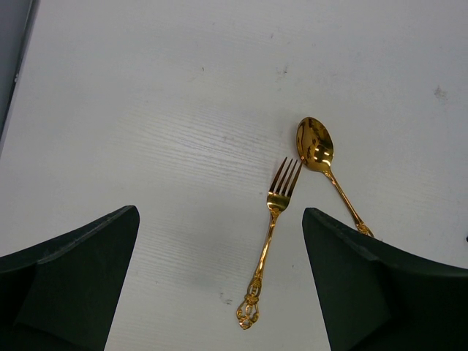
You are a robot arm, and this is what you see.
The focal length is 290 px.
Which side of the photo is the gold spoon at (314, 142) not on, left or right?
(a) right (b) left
b

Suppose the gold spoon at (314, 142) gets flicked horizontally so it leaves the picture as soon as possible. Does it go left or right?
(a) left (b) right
b

